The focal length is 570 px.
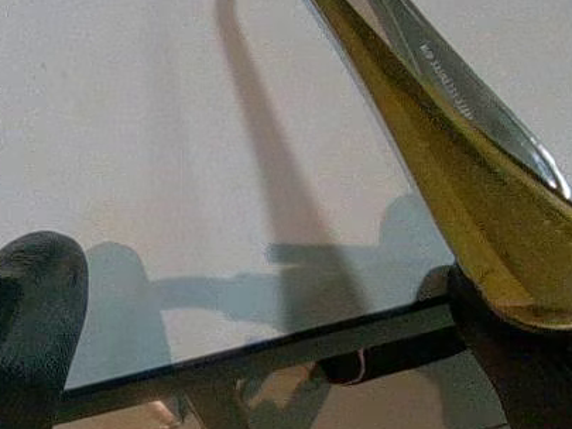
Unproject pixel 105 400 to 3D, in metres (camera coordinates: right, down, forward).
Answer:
(-0.033, 0.034, 0.101)

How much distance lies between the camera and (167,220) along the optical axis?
11.5 centimetres

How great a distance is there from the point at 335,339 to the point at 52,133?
0.259ft

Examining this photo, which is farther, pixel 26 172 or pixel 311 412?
pixel 311 412

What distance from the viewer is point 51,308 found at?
0.079m

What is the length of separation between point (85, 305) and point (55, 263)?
14 mm

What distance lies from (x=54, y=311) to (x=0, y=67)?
0.087 meters

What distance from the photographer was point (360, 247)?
0.359 feet

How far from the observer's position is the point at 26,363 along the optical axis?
0.070m

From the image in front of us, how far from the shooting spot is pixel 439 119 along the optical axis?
9.5 cm

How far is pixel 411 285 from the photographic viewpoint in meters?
0.104

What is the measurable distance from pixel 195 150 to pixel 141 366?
4.7 centimetres

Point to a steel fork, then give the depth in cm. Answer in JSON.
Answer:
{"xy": [439, 59], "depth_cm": 12.4}

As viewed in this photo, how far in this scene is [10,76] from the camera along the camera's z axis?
13.7 centimetres

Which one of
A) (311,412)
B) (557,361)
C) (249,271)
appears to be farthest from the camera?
(311,412)

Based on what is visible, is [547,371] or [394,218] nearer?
[547,371]

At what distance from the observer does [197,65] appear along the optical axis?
134 mm

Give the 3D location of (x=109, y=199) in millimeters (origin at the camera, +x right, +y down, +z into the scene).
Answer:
(-38, -3, 119)
